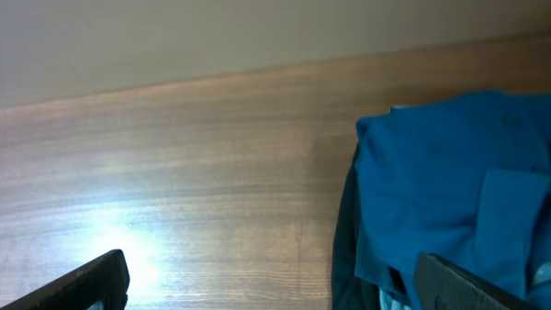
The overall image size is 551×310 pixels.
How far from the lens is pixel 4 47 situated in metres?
0.468

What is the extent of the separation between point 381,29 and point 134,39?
0.390m

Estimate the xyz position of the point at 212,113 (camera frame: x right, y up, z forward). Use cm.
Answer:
(-11.2, 7.4, 53.2)

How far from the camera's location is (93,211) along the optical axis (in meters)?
0.490

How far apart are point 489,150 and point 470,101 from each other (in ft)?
0.233

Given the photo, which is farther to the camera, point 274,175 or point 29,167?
point 29,167

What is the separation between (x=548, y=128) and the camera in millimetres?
318

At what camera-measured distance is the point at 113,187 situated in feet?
1.649

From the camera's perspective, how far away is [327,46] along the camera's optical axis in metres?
0.500

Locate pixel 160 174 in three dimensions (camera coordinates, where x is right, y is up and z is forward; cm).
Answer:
(-19.2, -3.3, 49.8)

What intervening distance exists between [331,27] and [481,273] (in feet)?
1.238

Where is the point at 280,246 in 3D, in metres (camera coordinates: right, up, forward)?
(0.007, -0.129, 0.420)

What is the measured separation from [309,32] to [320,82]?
0.289 feet

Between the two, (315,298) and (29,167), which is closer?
(315,298)

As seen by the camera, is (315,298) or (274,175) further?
(274,175)

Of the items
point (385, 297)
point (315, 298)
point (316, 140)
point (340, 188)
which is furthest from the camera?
point (316, 140)

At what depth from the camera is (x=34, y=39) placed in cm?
45.7

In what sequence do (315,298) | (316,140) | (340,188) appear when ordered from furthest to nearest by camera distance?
(316,140)
(340,188)
(315,298)

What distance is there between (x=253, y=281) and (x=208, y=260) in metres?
0.072

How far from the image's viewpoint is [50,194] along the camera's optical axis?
0.517m

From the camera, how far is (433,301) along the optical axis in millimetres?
84

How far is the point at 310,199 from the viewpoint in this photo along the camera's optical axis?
441 millimetres

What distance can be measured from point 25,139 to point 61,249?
0.844 ft
